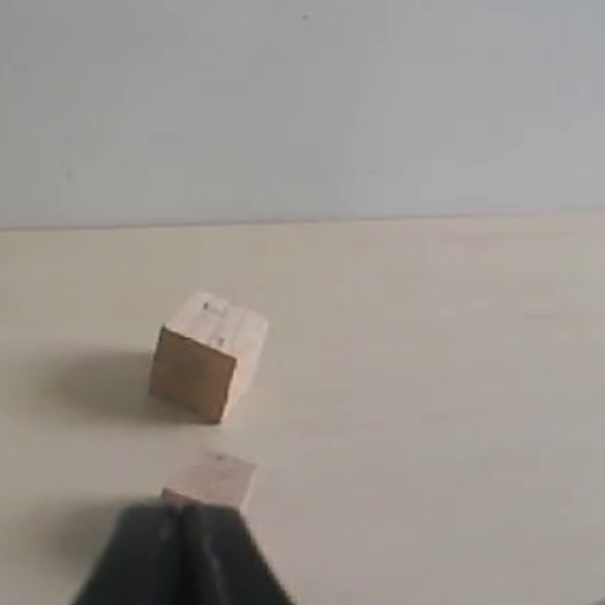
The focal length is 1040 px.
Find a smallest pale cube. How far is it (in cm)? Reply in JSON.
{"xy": [217, 478], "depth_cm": 50.4}
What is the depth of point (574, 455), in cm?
62.9
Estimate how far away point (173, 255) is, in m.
0.739
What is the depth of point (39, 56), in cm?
65.8
